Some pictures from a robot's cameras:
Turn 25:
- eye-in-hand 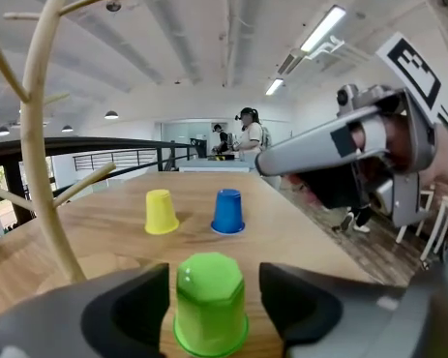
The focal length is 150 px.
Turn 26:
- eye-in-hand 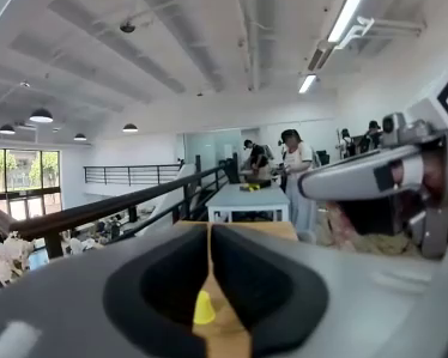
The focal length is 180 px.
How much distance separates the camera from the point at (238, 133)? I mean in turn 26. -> 6.20 m.
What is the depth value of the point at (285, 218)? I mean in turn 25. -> 0.35 m.
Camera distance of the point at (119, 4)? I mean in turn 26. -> 1.76 m.
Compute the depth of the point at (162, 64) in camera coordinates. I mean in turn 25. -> 3.89 m.
